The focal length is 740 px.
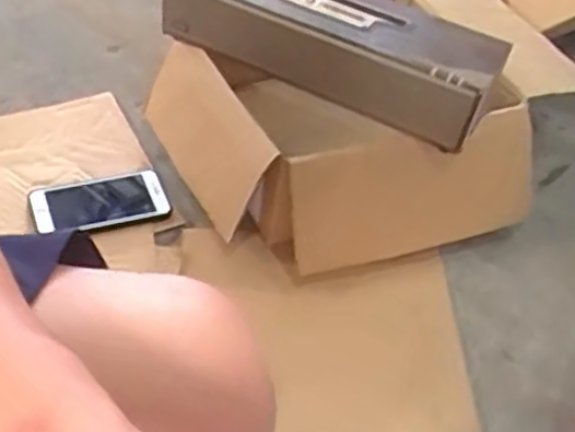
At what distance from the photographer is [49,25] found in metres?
1.184

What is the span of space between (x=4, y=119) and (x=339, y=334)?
0.523m

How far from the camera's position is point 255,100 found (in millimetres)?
1082

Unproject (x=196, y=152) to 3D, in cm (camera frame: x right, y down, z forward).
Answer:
(-11.4, -7.9, 92.4)

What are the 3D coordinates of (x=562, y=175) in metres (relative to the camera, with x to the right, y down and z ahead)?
(0.377, -0.056, 1.080)

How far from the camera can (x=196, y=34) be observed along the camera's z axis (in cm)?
89.0

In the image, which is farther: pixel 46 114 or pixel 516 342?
pixel 46 114

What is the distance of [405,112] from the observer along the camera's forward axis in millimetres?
824

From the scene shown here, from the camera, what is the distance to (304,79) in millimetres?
856

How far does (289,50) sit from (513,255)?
37.6 cm

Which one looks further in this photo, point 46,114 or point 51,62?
point 51,62

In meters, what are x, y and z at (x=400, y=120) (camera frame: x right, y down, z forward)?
(0.122, -0.104, 0.834)

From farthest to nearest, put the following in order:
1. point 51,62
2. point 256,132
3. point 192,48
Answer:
point 51,62, point 192,48, point 256,132

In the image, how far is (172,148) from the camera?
3.146ft

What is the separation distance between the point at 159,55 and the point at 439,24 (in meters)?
0.420

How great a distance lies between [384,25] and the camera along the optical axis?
0.842 metres

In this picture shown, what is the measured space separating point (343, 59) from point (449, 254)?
25.9 centimetres

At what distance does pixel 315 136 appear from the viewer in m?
1.012

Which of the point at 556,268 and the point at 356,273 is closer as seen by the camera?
the point at 356,273

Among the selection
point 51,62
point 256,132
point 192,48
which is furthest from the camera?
point 51,62

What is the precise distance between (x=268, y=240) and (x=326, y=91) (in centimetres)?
18.3

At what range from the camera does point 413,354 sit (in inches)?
32.52

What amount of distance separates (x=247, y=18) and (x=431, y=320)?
0.398 m
